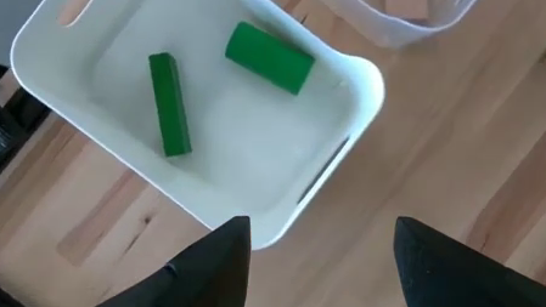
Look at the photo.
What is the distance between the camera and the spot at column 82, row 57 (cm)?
30.1 cm
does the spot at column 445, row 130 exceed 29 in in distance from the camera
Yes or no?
No
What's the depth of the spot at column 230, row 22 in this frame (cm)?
31.5 cm
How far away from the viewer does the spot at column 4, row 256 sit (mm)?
316 mm
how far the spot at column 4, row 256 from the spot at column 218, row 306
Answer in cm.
32.2 cm
